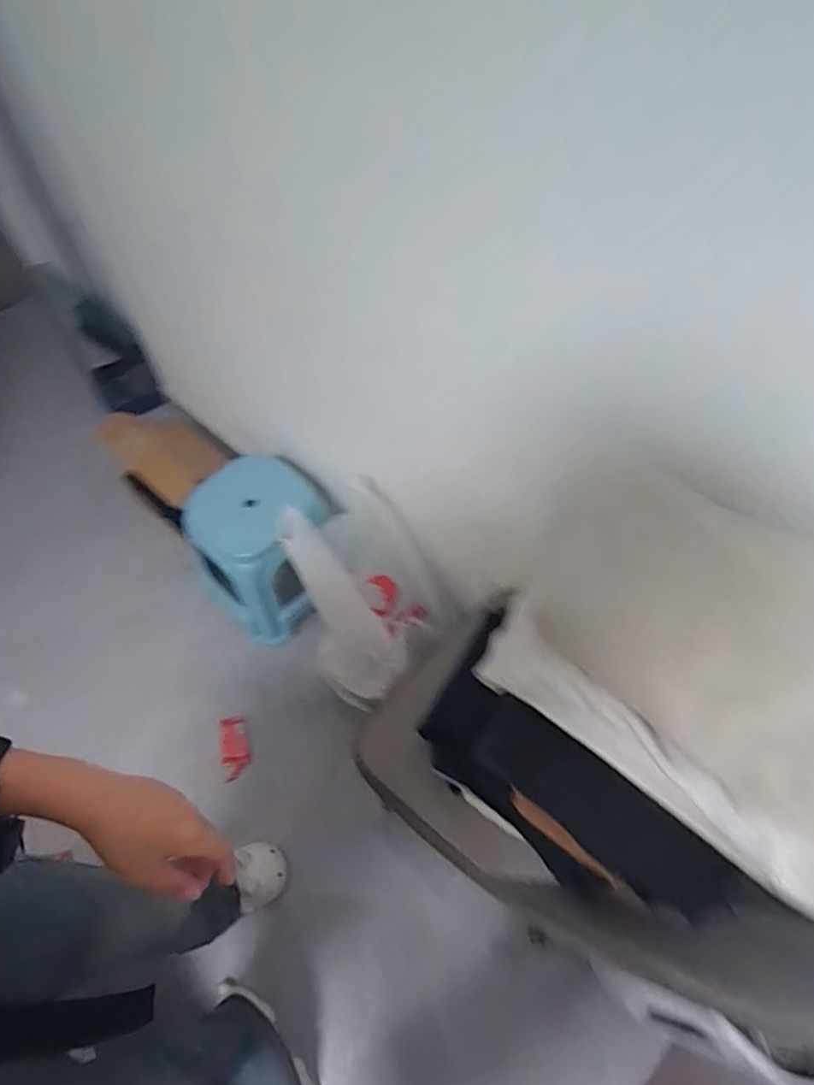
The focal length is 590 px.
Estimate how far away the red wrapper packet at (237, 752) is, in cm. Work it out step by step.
Endpoints: (229, 717), (234, 780)
Physical size ≈ 14.7 cm
Apparent size = √((234 − 229)² + (780 − 717)²) = 63 px
Depth = focal length × physical size ÷ apparent size = 590 × 14.7 ÷ 63 = 137.7 cm
